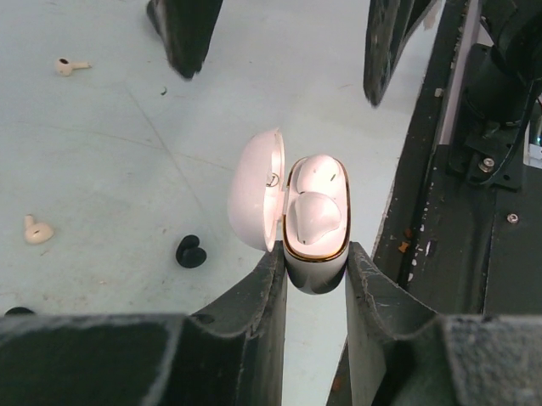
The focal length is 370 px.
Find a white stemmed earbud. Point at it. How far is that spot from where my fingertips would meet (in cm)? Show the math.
Where the fingertips would meet: at (320, 248), depth ≈ 14.9 cm
White stemmed earbud: at (314, 205), depth ≈ 11.8 cm
Ahead = object depth − fingertip depth = 11.8 − 14.9 = -3.1 cm
Right of the fingertips ≈ -0.1 cm
Down from the fingertips ≈ -1.7 cm
Straight-line distance = √(ahead² + right² + down²) = √((-3.1)² + (-0.1)² + (-1.7)²) = 3.5 cm
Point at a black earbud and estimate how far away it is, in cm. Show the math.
Location: (189, 254)
Opposite edges: (182, 240), (197, 267)
Apparent size = √((197 − 182)² + (267 − 240)²) = 31 px
True size ≈ 2.5 cm
Depth = focal length × true size / apparent size = 370 × 2.5 / 31 = 29.8 cm
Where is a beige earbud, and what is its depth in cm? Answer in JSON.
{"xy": [36, 233], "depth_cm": 27.9}
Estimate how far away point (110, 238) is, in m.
0.293
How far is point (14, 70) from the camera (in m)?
0.375
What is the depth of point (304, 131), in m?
0.364
